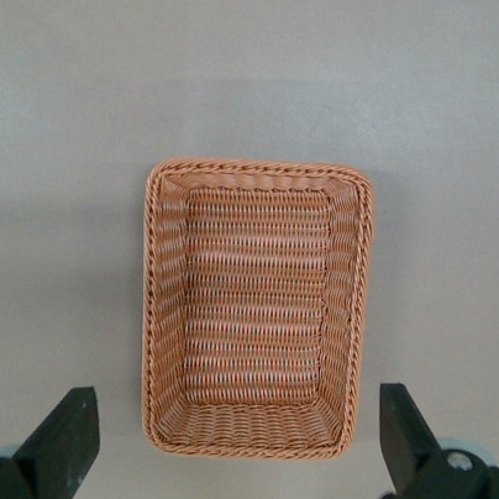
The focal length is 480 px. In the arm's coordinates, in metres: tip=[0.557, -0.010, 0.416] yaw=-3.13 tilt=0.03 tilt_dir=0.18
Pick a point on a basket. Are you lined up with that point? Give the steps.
Basket: at (258, 245)
Where the gripper would land: (267, 229)
Offset right in the picture: about -0.010 m
Offset up in the picture: about -0.019 m
Picture right, in the arm's axes = (cos(yaw), sin(yaw)) = (cos(-3.13), sin(-3.13)) = (-1.000, -0.012)
Picture up, in the arm's axes = (-sin(yaw), cos(yaw)) = (0.012, -1.000)
Move = offset right * picture right + offset up * picture up = -0.010 * (-1.000, -0.012) + (-0.019) * (0.012, -1.000) = (0.010, 0.019) m
Target = tip + move = (0.557, -0.010) + (0.010, 0.019) = (0.567, 0.009) m
Length of the move = sqrt(0.010^2 + 0.019^2) = 0.021 m
Lined up (within 0.02 m)? 0.021 >= 0.02, so no
